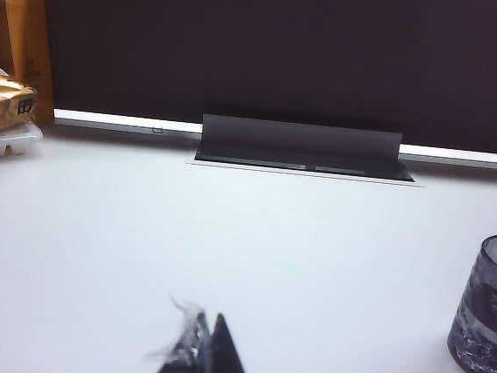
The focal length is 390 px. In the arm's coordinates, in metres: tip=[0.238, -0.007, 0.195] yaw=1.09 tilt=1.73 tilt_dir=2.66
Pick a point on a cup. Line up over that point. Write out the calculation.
Cup: at (488, 309)
Spot straight below the gripper: below the picture
Offset right in the picture ≈ 0.196 m
Offset up in the picture ≈ 0.165 m
Picture right, in the arm's axes = (cos(yaw), sin(yaw)) = (cos(1.09), sin(1.09)) = (0.462, 0.887)
Picture up, in the arm's axes = (-sin(yaw), cos(yaw)) = (-0.887, 0.462)
Move = offset right × picture right + offset up × picture up = 0.196 × (0.462, 0.887) + 0.165 × (-0.887, 0.462) = (-0.056, 0.250) m
Goal = tip + move = (0.238, -0.007) + (-0.056, 0.250) = (0.182, 0.243) m
Distance to move = √((-0.056)² + 0.250²) = 0.256 m
Already lined up (within 0.02 m)? 0.256 ≥ 0.02, so no
